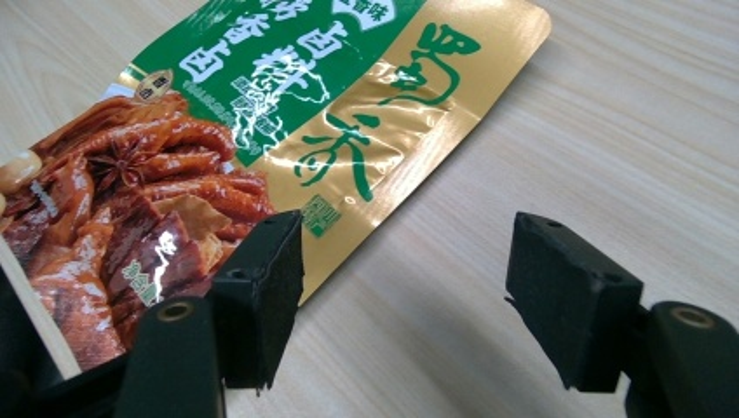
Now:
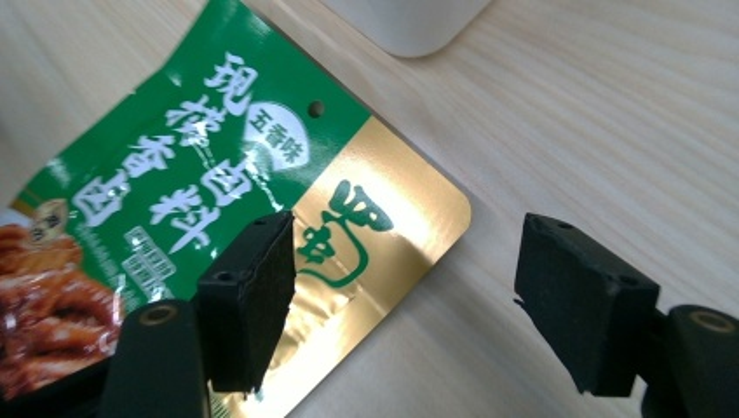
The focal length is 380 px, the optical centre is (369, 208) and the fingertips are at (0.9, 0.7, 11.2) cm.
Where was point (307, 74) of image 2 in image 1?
out of view
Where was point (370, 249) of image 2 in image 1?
[460, 70]
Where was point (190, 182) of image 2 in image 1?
[287, 43]
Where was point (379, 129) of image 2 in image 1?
out of view
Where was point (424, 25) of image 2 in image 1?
out of view
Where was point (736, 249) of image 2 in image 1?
out of view
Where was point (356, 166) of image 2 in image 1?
[441, 9]
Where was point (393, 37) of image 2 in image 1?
out of view
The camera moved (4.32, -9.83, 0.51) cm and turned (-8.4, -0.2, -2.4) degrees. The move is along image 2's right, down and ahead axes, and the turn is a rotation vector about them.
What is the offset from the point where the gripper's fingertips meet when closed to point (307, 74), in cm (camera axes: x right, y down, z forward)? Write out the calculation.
Match in image 1: out of view, so can't triangulate
Depth ≈ 17.4 cm
Right of the camera = (x − centre x) × depth / focal length = (307 − 369) × 17.4 / 380 = -2.8 cm
Down from the camera = (y − centre y) × depth / focal length = (74 − 208) × 17.4 / 380 = -6.1 cm
Offset = (right, down, depth) − fingertips = (-2.8, -6.1, 17.4) − (0.9, 0.7, 11.2) = (-3.7, -6.8, 6.2) cm
Is that point where the fingertips would close? no
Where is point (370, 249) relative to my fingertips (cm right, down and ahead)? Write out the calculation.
Match in image 1: (460, 70)
Lens distortion: small
Corrected for the turn = (460, 70) rotated by (8.4, 0.2, 2.4) degrees = (475, 7)
Disparity in y = 7 − 249 = -242 px
Pixels from centre = 7 − 208 = -201 px
Depth = (focal length × move down − pixels from centre × move ahead) / disparity = (380 × (-9.83) − (-201) × 0.51) / (-242) = (-3735.4 − (-102.51)) / (-242) = -3632.89 / (-242) = 15.0 cm
Right of the camera = (x − centre x) × depth / focal length = (370 − 369) × 15.0 / 380 = 0.0 cm
Down from the camera = (y − centre y) × depth / focal length = (249 − 208) × 15.0 / 380 = 1.6 cm
Offset = (right, down, depth) − fingertips = (0.0, 1.6, 15.0) − (0.9, 0.7, 11.2) = (-0.9, 0.9, 3.8) cm
Is that point where the fingertips would close? no
